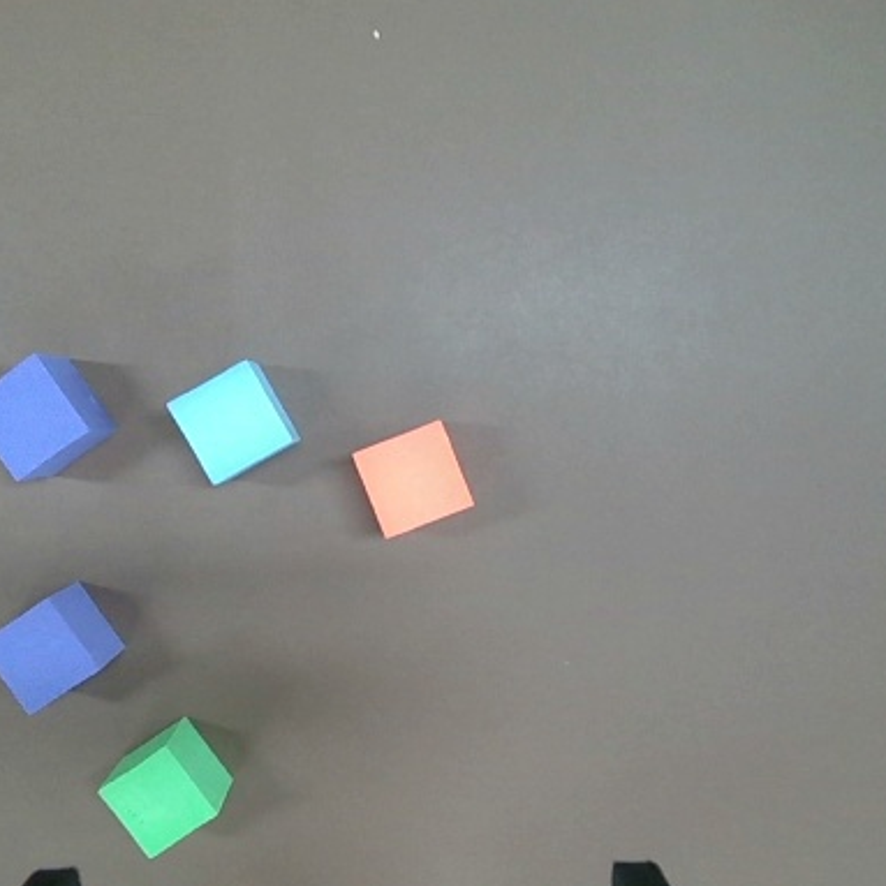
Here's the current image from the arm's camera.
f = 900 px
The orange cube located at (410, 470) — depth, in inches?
22.8 in from the camera.

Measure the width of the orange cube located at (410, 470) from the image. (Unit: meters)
Probably around 0.061 m.

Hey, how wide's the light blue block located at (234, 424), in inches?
About 2.5 in, judging by the image.

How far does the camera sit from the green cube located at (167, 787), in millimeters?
It's roughly 613 mm from the lens.

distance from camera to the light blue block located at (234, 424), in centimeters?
Maybe 57.5 cm.

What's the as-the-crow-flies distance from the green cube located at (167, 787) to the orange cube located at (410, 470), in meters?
approx 0.273 m

